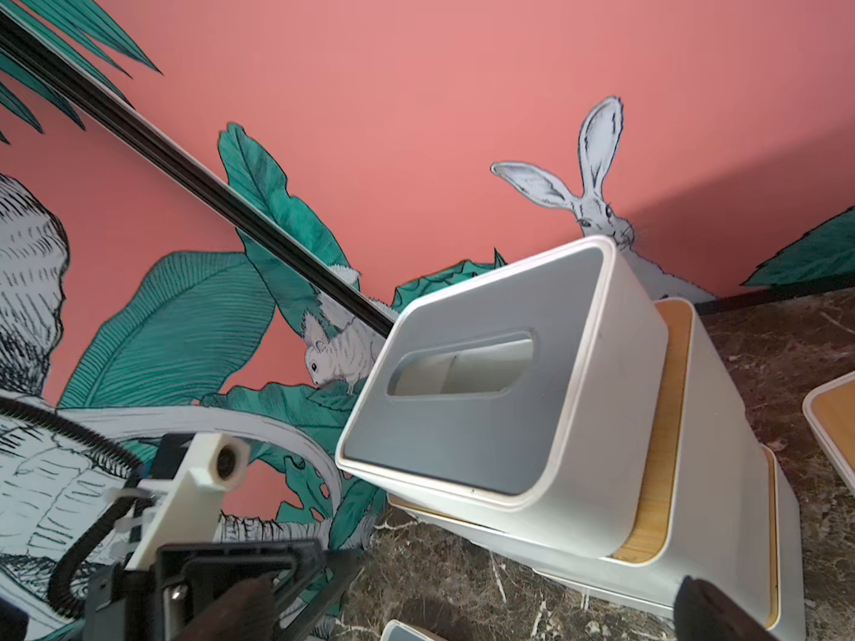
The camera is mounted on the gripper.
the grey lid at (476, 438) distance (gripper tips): 3.3 in
